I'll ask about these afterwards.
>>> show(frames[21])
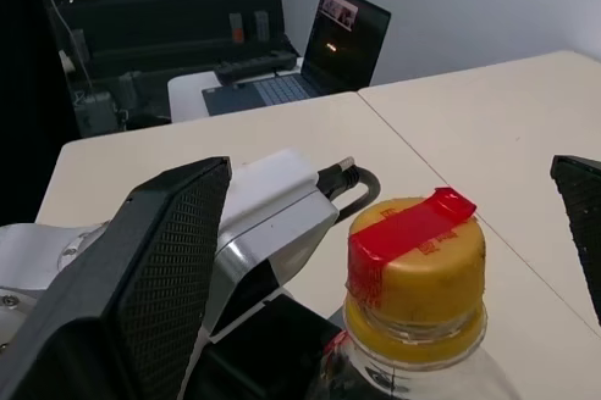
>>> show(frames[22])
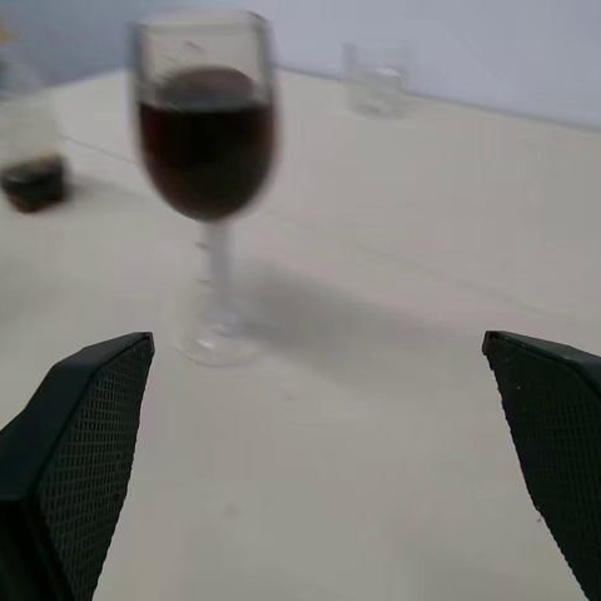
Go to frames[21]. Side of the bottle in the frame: right.
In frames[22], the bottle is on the left.
